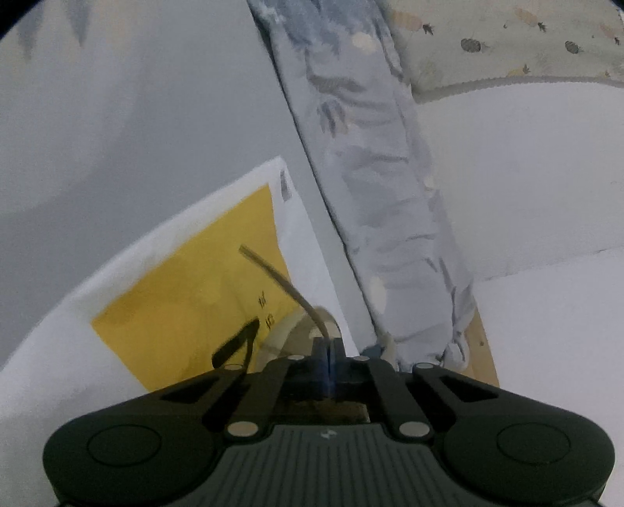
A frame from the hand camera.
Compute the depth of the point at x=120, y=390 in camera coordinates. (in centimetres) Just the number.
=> 9.6
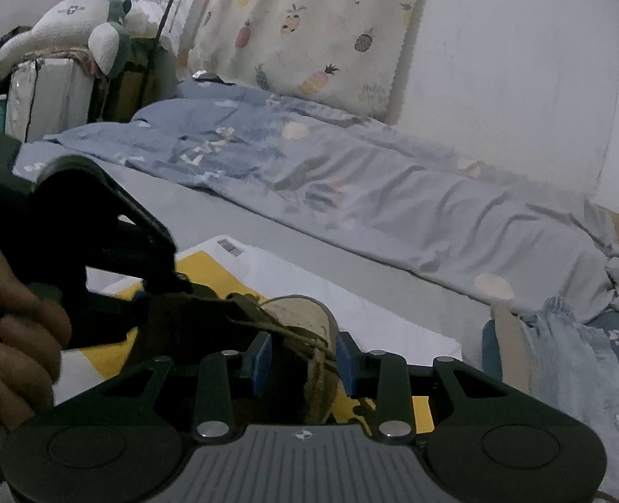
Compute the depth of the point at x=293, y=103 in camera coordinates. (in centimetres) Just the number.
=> 115.4
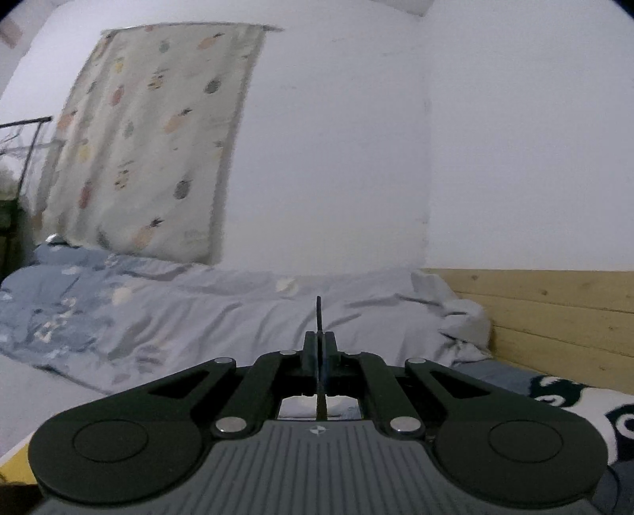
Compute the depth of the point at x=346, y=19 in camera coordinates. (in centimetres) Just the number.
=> 143.6
